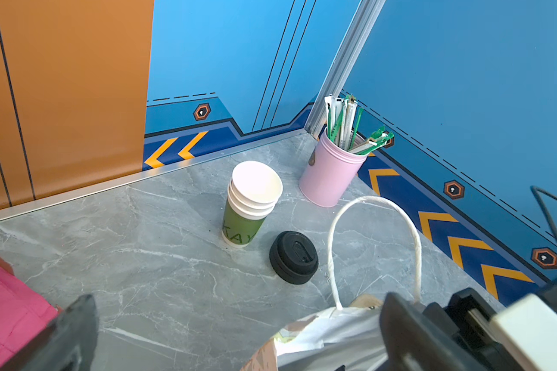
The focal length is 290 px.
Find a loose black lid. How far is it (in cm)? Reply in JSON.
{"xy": [293, 258], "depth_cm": 52.1}
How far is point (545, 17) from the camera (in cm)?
55.2
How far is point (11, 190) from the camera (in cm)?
49.7
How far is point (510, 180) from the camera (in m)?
0.635
